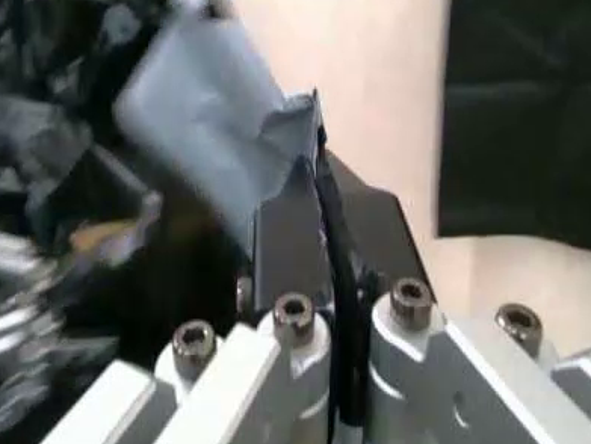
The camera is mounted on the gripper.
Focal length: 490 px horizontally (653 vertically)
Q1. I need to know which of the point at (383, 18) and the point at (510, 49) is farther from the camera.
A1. The point at (383, 18)

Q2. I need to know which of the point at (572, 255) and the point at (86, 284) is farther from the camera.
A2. The point at (572, 255)

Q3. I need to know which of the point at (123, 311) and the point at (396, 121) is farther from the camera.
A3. The point at (396, 121)

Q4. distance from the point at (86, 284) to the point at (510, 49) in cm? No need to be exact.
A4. 31 centimeters

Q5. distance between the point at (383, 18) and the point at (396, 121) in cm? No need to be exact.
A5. 8 centimeters

